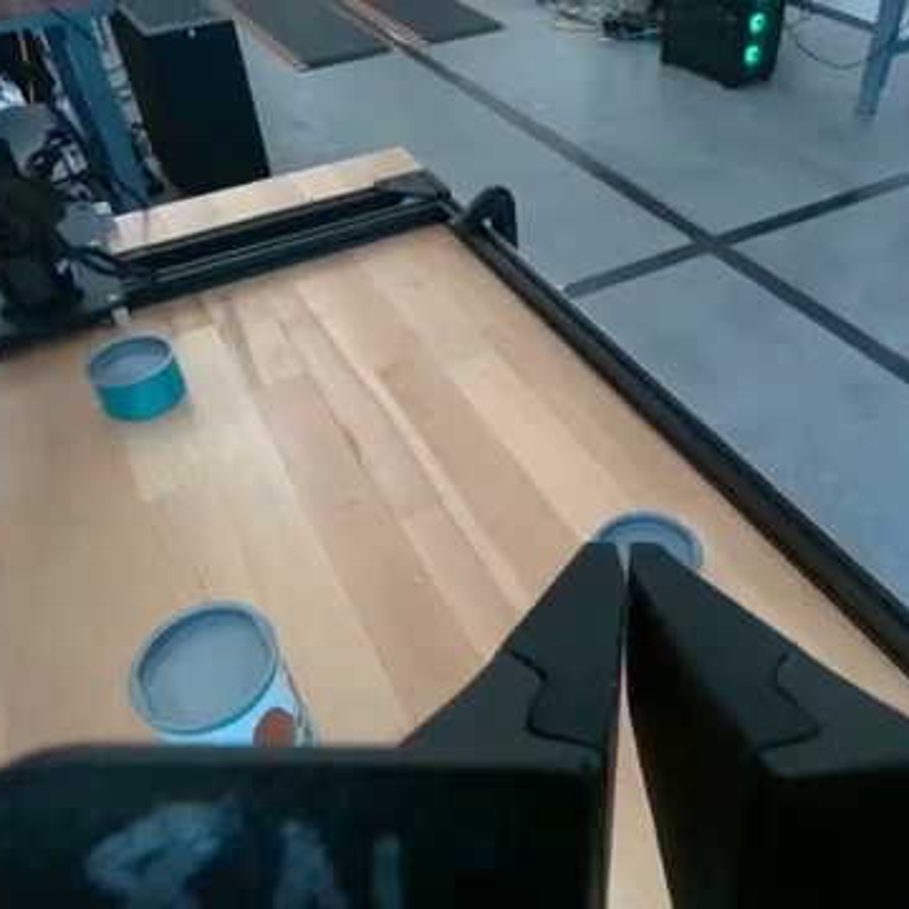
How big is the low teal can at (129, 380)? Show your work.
Real size ≈ 6.0 cm
Endpoints: (96, 392), (177, 363)
Size in the image = √((177 − 96)² + (392 − 363)²) = 86 px
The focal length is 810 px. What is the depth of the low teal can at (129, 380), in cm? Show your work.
Distance from the camera = focal length × real size / size in the image = 810 × 6.0 / 86 = 56.5 cm
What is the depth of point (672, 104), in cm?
337.0
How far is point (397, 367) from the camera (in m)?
0.648
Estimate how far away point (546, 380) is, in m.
0.633
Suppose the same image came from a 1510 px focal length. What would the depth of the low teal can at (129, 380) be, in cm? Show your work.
Distance from the camera = focal length × real size / size in the image = 1510 × 6.0 / 86 = 105.3 cm
